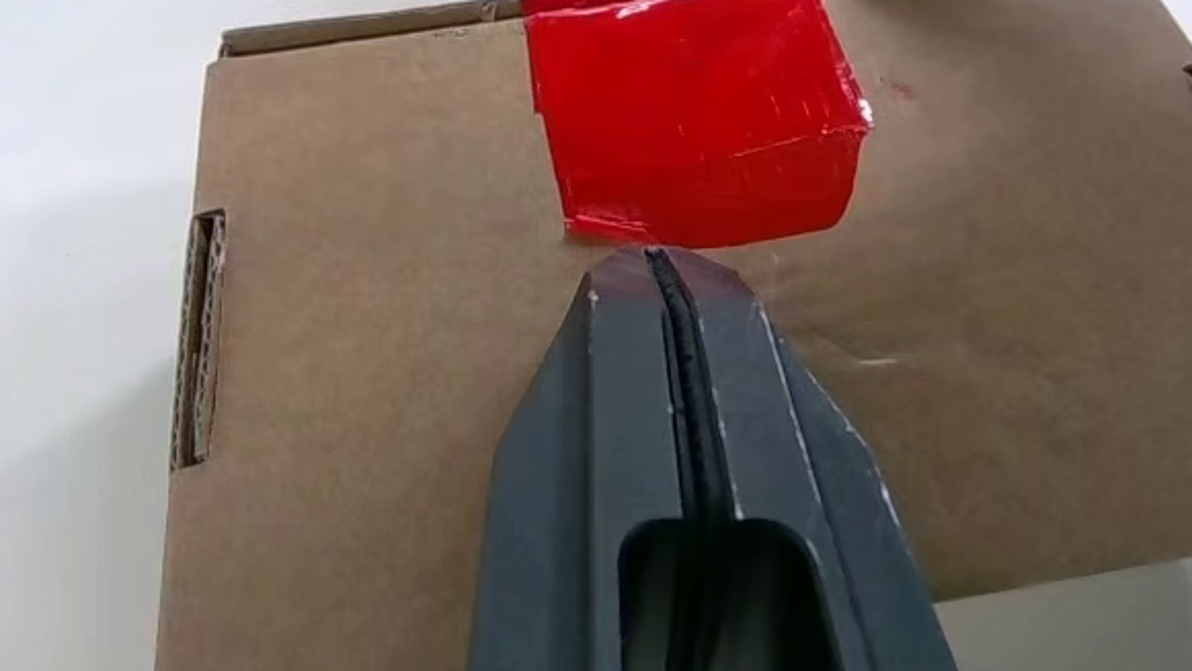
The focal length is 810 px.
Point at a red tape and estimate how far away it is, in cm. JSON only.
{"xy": [694, 113], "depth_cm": 11.7}
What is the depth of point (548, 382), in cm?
7.1
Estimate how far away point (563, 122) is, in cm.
11.8
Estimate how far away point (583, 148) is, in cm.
11.5
